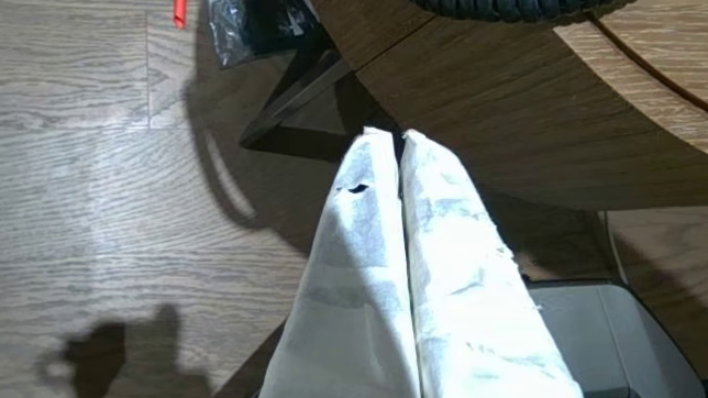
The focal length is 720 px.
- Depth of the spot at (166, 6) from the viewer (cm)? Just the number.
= 78.8
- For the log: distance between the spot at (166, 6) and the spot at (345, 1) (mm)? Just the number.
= 516
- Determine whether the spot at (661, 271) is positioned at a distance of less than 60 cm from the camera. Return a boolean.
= false
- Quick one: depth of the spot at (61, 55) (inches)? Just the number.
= 29.4
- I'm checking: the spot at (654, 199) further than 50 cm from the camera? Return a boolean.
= false
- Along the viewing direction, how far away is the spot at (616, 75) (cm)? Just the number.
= 23.5
